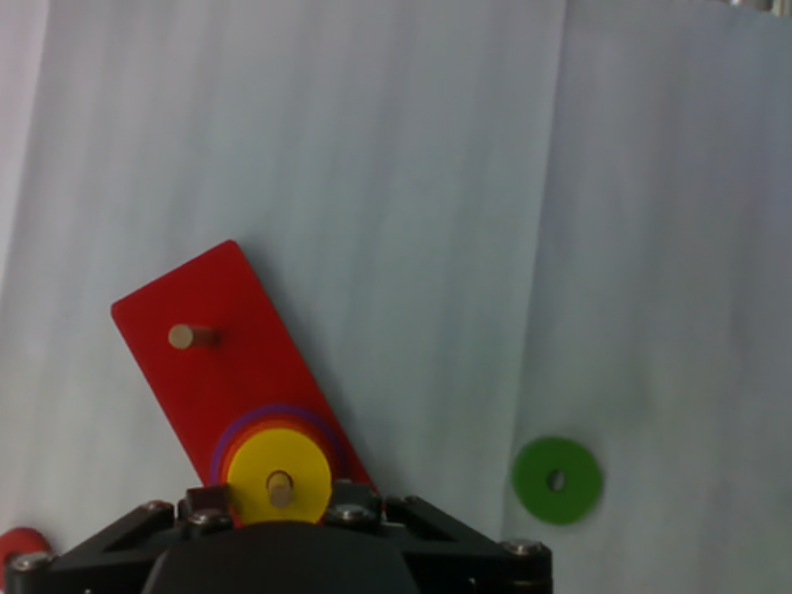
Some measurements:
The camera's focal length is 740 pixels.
### If the green disc seen at (556, 477) started tipping sideways toward the small red disc seen at (28, 538), which side of the green disc seen at (556, 477), right or left as the camera sees it, would need a brace?
left

### Would a person facing the camera need to reach to their left to get the green disc seen at (556, 477)?
yes

### Would someone who claims the small red disc seen at (28, 538) lies left of the image centre be mistaken?
no

